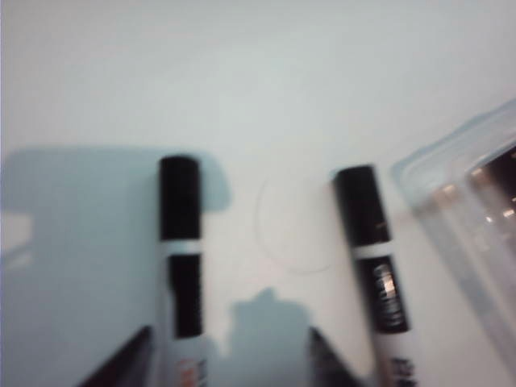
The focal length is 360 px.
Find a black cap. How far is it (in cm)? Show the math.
Position in the image: (355, 183)
Edge pixels: (351, 168), (370, 244)
Size in pixels = √((370 − 351)² + (244 − 168)²) = 78 px
Actual size ≈ 3.0 cm
Distance = focal length × actual size / size in pixels = 360 × 3.0 / 78 = 13.8 cm
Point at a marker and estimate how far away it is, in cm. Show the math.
Position in the image: (363, 214)
Edge pixels: (361, 282), (396, 274)
Size in pixels = √((396 − 361)² + (282 − 274)²) = 36 px
Actual size ≈ 1.3 cm
Distance = focal length × actual size / size in pixels = 360 × 1.3 / 36 = 13.0 cm
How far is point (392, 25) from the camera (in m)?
0.170
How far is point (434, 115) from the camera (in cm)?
16.5
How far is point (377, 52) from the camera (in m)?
0.166
